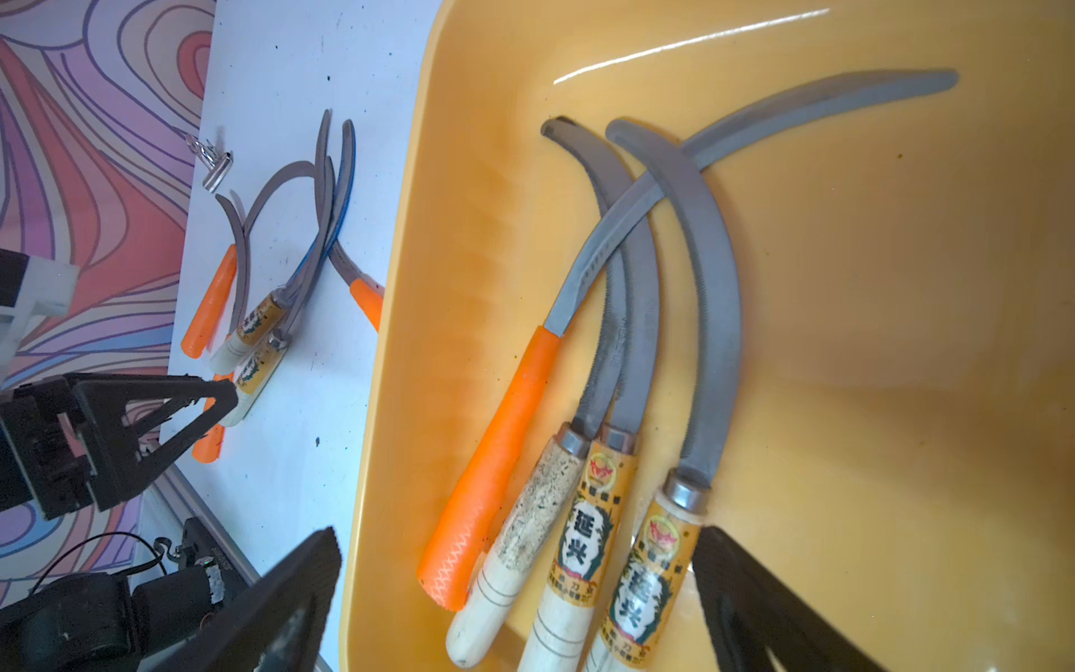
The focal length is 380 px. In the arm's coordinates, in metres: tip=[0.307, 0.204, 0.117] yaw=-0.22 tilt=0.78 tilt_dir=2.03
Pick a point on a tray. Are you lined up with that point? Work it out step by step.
Tray: pixel (873, 361)
Spot straight below the gripper: (619, 483)
Offset right in the image ≈ 0.088 m
Offset up in the image ≈ 0.048 m
Image right, in the arm's axes = (cos(yaw), sin(yaw)) = (cos(-0.22), sin(-0.22)) = (0.976, -0.218)
Image up, in the arm's axes = (-sin(yaw), cos(yaw)) = (0.218, 0.976)
Move = offset right · image right + offset up · image up = 0.088 · (0.976, -0.218) + 0.048 · (0.218, 0.976) = (0.096, 0.028) m
Target = tip + move = (0.307, 0.204) + (0.096, 0.028) = (0.403, 0.232) m
Length of the move = √(0.096² + 0.028²) = 0.100 m
Lined up (within 0.02 m)? 0.100 ≥ 0.02, so no
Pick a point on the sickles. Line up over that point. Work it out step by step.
Sickles: pixel (634, 325)
Spot straight below the gripper: (619, 483)
Offset right in the image ≈ 0.005 m
Offset up in the image ≈ 0.065 m
Image right, in the arm's axes = (cos(yaw), sin(yaw)) = (cos(-0.22), sin(-0.22)) = (0.976, -0.218)
Image up, in the arm's axes = (-sin(yaw), cos(yaw)) = (0.218, 0.976)
Move = offset right · image right + offset up · image up = 0.005 · (0.976, -0.218) + 0.065 · (0.218, 0.976) = (0.019, 0.062) m
Target = tip + move = (0.307, 0.204) + (0.019, 0.062) = (0.326, 0.266) m
Length of the move = √(0.019² + 0.062²) = 0.065 m
Lined up already (within 0.02 m)? 0.065 ≥ 0.02, so no
